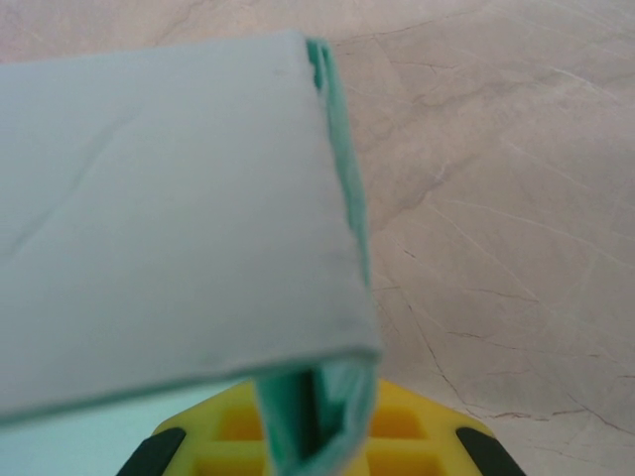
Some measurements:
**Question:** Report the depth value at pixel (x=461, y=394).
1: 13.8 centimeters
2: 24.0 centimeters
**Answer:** 1

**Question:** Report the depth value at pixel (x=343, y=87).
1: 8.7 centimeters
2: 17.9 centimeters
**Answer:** 2

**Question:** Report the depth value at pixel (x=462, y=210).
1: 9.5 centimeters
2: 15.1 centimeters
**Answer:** 2

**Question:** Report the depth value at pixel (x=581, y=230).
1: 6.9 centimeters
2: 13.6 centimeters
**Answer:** 2

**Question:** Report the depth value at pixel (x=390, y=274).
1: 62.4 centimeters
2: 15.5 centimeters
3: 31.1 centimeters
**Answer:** 2

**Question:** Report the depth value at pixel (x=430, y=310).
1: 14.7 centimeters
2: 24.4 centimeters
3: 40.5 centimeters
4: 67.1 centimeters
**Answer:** 1

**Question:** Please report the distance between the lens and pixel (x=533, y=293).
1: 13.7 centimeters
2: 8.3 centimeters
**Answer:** 1

